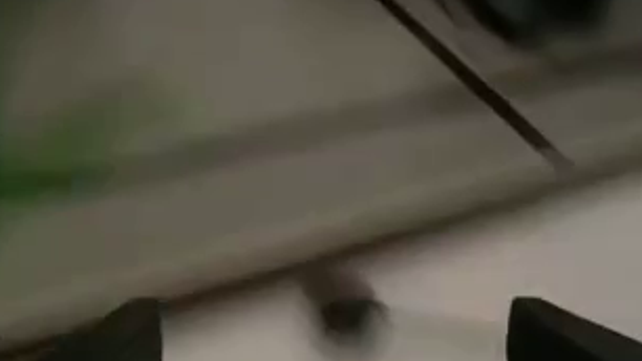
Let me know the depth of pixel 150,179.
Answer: 171cm
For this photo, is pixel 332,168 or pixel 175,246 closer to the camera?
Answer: pixel 175,246
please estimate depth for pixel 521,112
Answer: 215cm
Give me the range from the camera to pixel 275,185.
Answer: 176cm
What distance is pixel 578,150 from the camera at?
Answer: 204cm
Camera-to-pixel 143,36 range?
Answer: 218cm
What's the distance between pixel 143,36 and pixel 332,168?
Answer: 82cm
